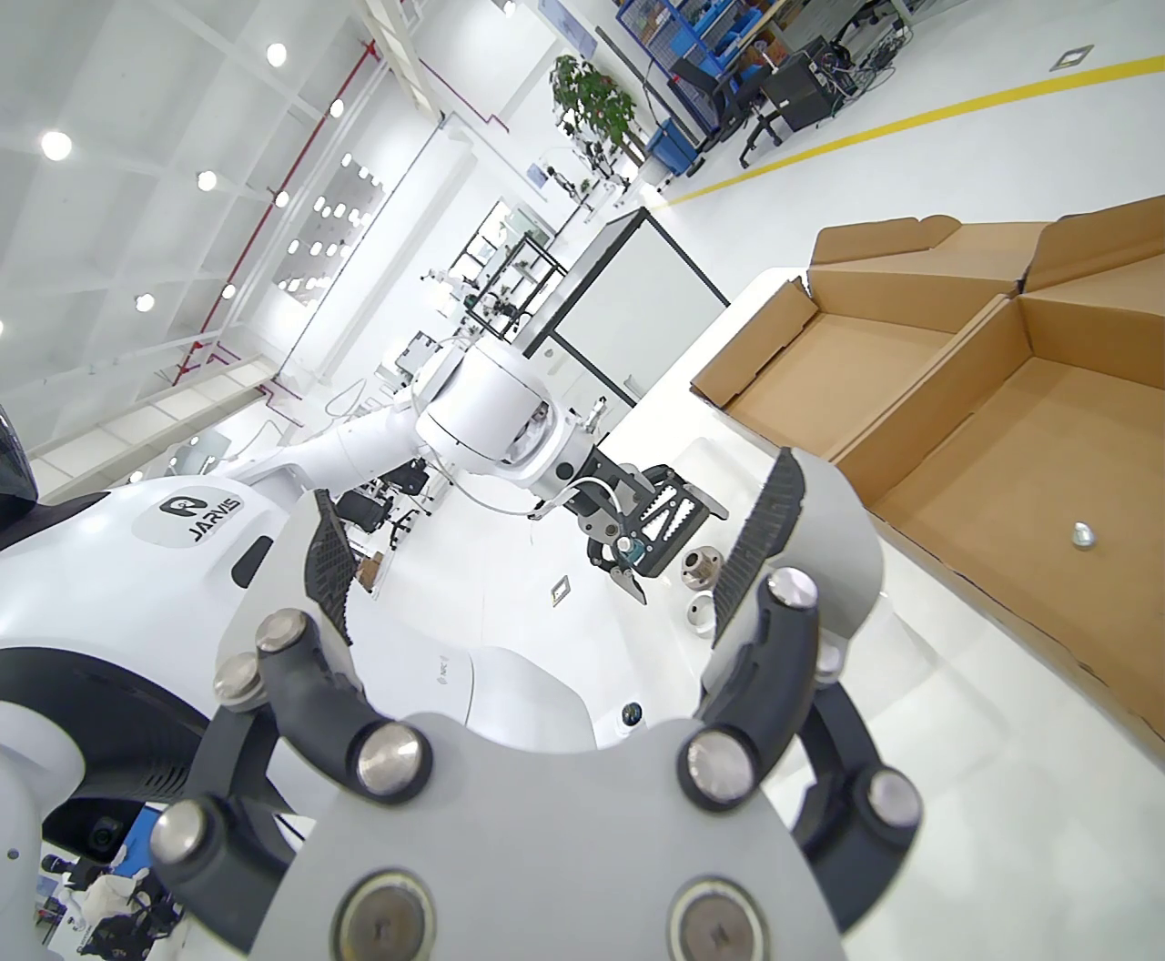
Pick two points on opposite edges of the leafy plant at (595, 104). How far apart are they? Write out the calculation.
Physical span: about 74.8 cm
Opposite edges: (552, 88), (633, 118)
Span in the image = sqrt((633 - 552)^2 + (118 - 88)^2) = 86 px
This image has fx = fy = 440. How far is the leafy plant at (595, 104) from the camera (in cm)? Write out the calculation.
Distance from the camera = focal length * physical span / span in the image = 440 * 74.8 / 86 = 382.7 cm
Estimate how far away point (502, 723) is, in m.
0.464
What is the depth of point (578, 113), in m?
3.778
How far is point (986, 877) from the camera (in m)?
0.210
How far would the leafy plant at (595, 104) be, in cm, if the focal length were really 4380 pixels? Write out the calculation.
Distance from the camera = focal length * physical span / span in the image = 4380 * 74.8 / 86 = 3809.6 cm
